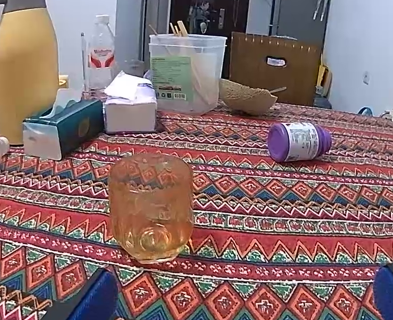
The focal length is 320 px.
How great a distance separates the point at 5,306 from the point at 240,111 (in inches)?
25.63

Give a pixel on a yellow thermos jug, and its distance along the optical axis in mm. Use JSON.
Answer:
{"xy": [23, 72], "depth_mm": 500}

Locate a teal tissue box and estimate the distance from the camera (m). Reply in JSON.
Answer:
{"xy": [63, 130], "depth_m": 0.481}

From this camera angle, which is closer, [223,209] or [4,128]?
[223,209]

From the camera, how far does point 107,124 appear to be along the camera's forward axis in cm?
58.4

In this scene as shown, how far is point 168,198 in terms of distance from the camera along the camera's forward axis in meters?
0.268

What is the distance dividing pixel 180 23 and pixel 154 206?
645mm

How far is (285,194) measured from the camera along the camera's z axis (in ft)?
1.370

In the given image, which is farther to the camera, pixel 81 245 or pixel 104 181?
pixel 104 181

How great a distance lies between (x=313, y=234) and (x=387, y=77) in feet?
5.555

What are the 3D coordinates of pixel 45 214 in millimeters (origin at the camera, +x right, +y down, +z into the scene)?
(-186, 62, 357)

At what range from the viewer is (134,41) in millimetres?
3354

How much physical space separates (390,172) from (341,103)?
214.2cm

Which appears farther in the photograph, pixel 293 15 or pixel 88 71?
pixel 293 15

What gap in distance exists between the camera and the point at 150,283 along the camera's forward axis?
0.883 ft

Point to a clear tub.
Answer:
[187,72]

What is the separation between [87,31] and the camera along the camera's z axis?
2.661 m

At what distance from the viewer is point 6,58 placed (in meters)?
0.478

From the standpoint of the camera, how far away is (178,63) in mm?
675

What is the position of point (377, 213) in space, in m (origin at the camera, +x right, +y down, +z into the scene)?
(0.241, 0.070, 0.374)
